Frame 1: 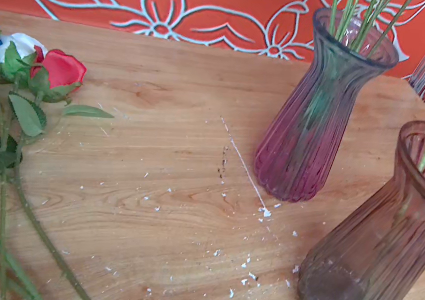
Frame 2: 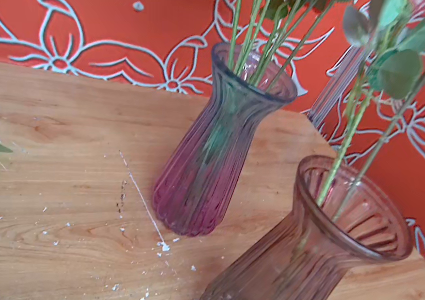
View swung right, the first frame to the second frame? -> Yes
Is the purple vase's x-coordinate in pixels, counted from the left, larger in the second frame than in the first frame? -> No
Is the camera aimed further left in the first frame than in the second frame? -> Yes
